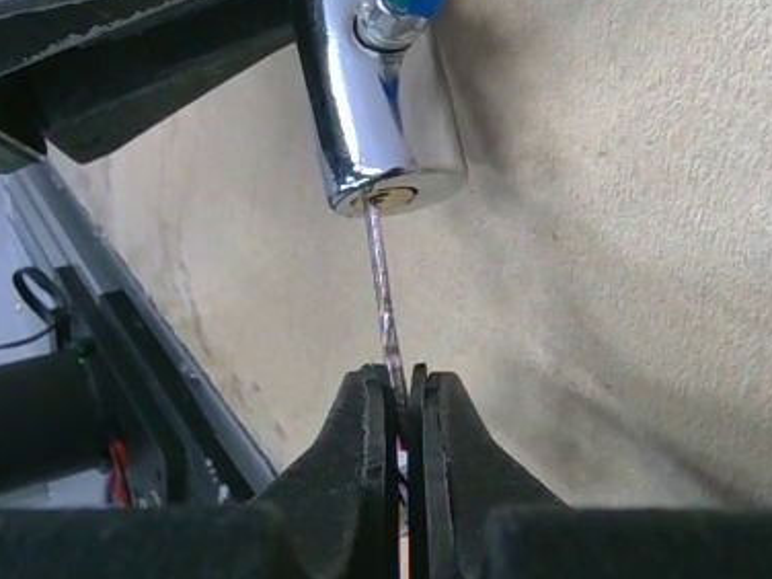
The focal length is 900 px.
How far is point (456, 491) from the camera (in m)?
0.09
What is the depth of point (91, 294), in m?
0.46
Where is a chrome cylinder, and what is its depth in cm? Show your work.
Position in the image: (376, 89)
Endpoints: (310, 98), (443, 72)
Size in pixels = sqrt((443 - 310)^2 + (98 - 72)^2) = 136 px
Real size ≈ 2.3 cm
Distance = focal length * real size / size in pixels = 900 * 2.3 / 136 = 15.2 cm
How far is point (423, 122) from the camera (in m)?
0.15
